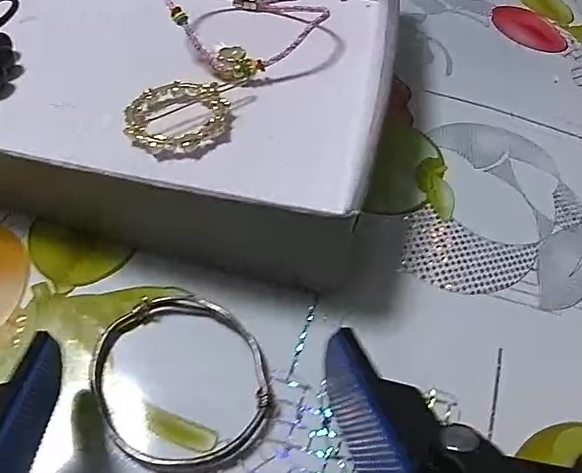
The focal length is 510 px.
how far away is the spot at pixel [396, 434] from the camera in this shot
~8.4 cm

Along the viewing direction, how far away is the spot at pixel [9, 427]?
~7.5 cm

Along the optical axis, what's the offset from the spot at pixel [349, 126] to the spot at pixel [91, 22]?
~4.6 cm

Give me the depth of the spot at pixel [310, 31].
~23.6 cm

How far from the spot at pixel [9, 427] is the spot at pixel [1, 373]?
~6.1 cm

What is the true 3D distance from the spot at pixel [310, 31] to the spot at pixel [349, 126]?
~7.2 cm

How far is the spot at pixel [11, 183] from me, looking through this camera?
~14.1 cm

Distance of the spot at pixel [1, 373] from the lens?
~12.5 cm

